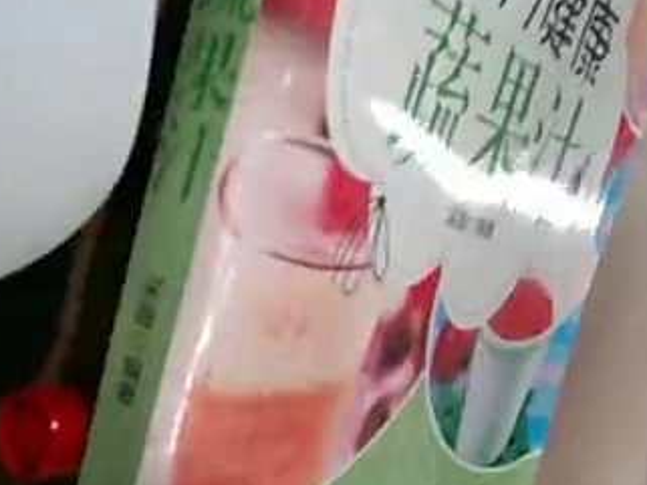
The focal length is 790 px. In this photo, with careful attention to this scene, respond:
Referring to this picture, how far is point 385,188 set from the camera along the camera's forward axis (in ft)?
0.485

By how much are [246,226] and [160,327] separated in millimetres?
20

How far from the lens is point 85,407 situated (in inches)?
5.03

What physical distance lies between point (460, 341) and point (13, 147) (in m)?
0.128

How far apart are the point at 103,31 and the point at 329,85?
0.045 metres

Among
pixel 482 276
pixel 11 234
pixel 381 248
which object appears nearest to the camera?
pixel 11 234

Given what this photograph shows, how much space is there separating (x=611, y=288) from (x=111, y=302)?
0.904ft

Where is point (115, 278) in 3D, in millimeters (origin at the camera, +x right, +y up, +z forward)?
(-36, -6, 133)

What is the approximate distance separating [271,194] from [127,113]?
0.030 m

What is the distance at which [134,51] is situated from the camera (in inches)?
3.74

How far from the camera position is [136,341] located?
114 millimetres

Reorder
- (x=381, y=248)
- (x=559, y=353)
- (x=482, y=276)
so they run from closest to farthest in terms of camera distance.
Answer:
(x=381, y=248) → (x=482, y=276) → (x=559, y=353)

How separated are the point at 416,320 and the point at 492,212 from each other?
0.034m

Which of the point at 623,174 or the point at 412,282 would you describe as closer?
the point at 412,282

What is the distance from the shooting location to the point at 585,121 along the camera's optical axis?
0.213 m

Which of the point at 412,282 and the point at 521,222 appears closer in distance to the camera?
the point at 412,282

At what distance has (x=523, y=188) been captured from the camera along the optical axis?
0.196 m

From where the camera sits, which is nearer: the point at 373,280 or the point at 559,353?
the point at 373,280

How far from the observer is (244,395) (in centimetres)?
12.8

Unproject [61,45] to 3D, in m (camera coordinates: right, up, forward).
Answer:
(-0.029, 0.021, 0.086)

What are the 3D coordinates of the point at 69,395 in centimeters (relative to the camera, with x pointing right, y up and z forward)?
(-4.3, -2.6, 12.7)

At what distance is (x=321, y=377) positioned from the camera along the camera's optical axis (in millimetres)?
146

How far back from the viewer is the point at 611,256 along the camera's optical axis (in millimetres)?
337
